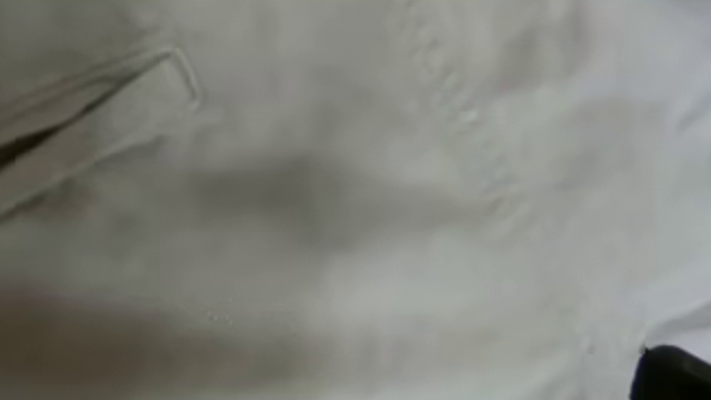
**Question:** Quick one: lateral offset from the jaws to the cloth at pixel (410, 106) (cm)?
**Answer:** right by 3.6cm

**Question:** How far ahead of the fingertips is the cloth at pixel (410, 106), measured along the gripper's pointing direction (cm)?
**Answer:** about 13.4cm

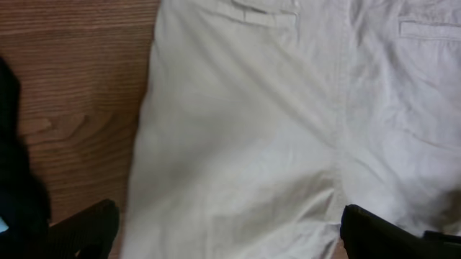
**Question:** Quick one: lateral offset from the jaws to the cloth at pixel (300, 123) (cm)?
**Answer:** right by 8.8cm

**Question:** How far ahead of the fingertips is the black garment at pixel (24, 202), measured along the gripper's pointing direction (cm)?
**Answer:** about 11.1cm

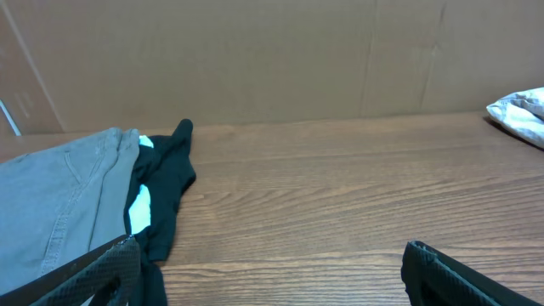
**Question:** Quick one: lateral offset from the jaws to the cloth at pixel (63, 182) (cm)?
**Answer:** left by 27.6cm

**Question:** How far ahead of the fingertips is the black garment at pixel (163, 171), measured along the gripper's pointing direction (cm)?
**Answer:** about 28.1cm

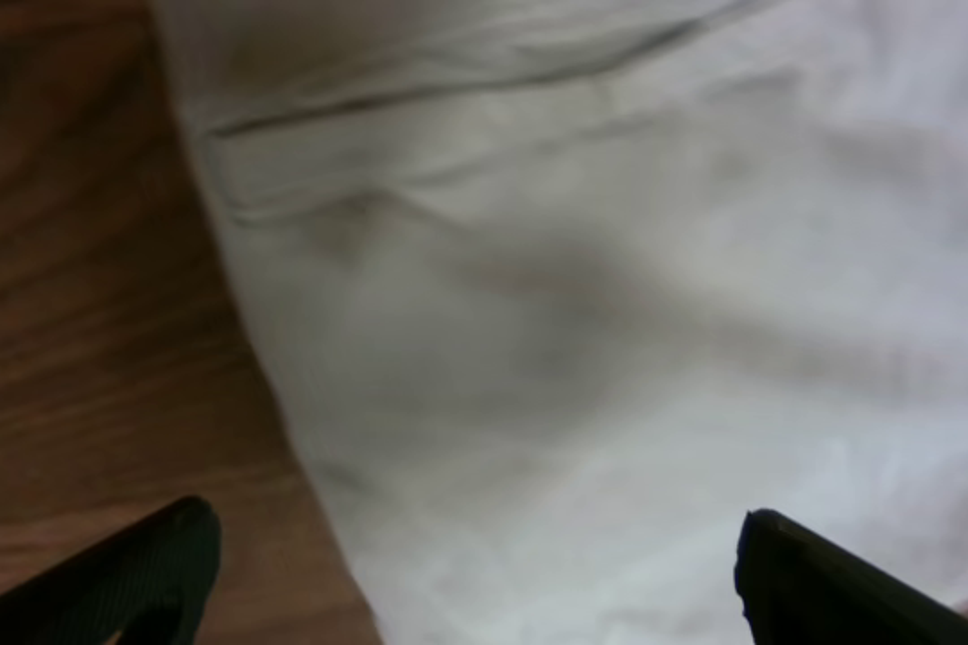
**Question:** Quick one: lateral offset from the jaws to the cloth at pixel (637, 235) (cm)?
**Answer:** right by 4.3cm

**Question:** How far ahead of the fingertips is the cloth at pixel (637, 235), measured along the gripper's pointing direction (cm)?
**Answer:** about 8.3cm

